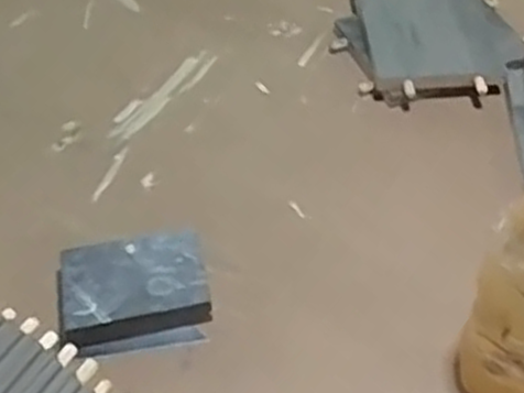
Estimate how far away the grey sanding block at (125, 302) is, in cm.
58.1
